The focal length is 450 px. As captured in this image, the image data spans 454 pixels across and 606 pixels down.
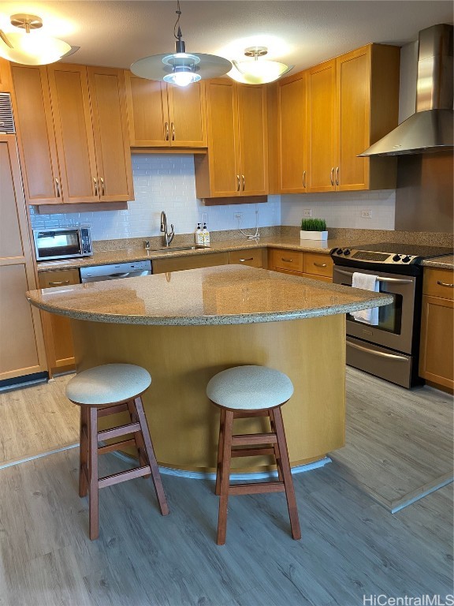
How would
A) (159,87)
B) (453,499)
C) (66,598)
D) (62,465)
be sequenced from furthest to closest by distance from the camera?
(159,87) → (62,465) → (453,499) → (66,598)

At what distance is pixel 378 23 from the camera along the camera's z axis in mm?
3072

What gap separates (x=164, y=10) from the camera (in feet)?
8.84

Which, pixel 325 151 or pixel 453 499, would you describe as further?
pixel 325 151

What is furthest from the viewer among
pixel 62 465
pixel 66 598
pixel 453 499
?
pixel 62 465

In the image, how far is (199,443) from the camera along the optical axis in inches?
86.3

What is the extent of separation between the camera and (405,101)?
12.0ft

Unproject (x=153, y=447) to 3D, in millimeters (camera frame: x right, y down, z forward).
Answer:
(-356, 695, 2176)

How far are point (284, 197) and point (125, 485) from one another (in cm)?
374

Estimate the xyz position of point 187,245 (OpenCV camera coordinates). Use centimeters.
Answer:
(-41, -59, 464)

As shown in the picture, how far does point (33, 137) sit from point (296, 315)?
116 inches

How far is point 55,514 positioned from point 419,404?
2.30 metres

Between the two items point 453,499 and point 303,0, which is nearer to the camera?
point 453,499

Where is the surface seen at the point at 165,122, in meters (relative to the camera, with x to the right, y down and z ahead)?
(-0.56, -1.64, 4.11)

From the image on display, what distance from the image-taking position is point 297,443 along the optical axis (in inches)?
87.0

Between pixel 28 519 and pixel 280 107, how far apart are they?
13.5ft

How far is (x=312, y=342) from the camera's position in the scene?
2.13 metres

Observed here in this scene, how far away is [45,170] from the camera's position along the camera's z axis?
3.67 metres

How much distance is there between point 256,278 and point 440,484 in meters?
1.35

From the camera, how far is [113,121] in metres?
3.88

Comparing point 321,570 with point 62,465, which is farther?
point 62,465

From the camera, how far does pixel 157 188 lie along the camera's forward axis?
4.49 m

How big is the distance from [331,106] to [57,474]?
3.54 metres
